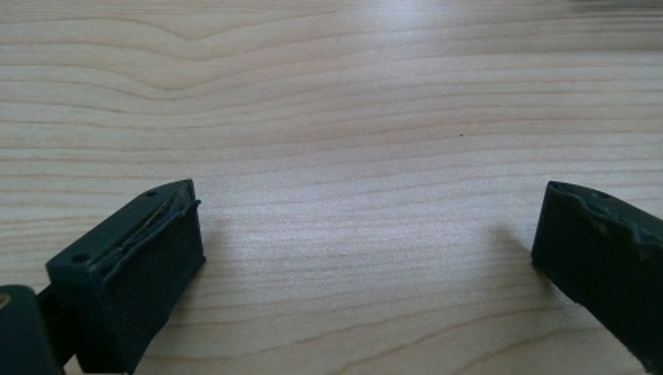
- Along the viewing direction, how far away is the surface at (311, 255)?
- 0.097 meters
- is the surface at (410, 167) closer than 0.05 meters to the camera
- no
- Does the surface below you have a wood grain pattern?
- Yes, the surface has a visible wood grain pattern.
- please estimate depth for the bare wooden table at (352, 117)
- 0.116 meters
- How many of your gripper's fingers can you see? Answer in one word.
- Two
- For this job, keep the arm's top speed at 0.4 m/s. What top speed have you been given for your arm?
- My arm's top speed is set to 0.4 m/s.
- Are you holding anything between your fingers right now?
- No, there is nothing between my fingers.
